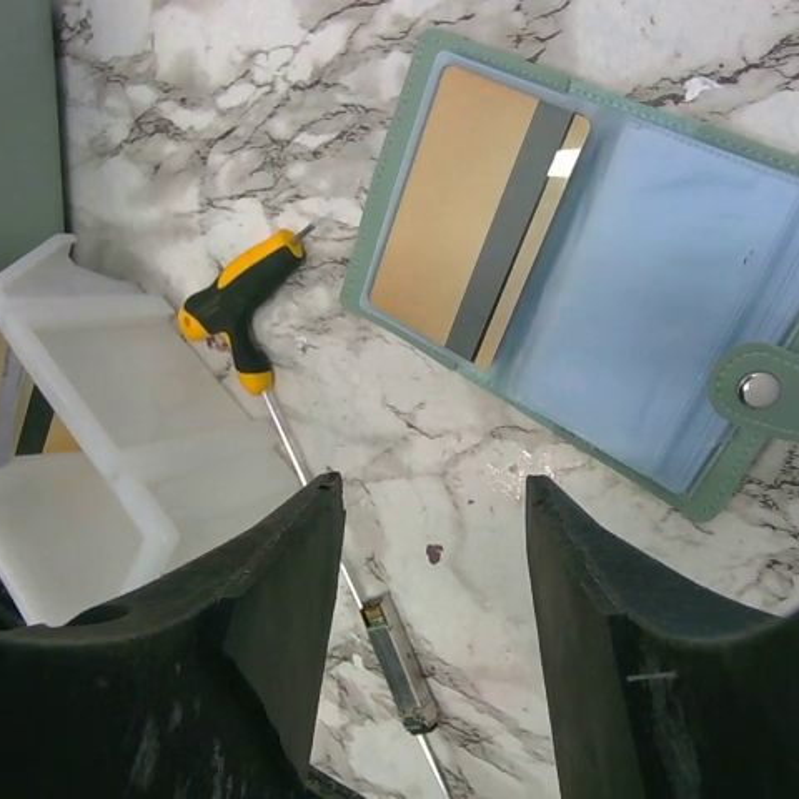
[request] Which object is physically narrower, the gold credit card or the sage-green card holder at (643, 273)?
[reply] gold credit card
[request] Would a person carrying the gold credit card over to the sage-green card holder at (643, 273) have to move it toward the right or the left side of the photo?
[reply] right
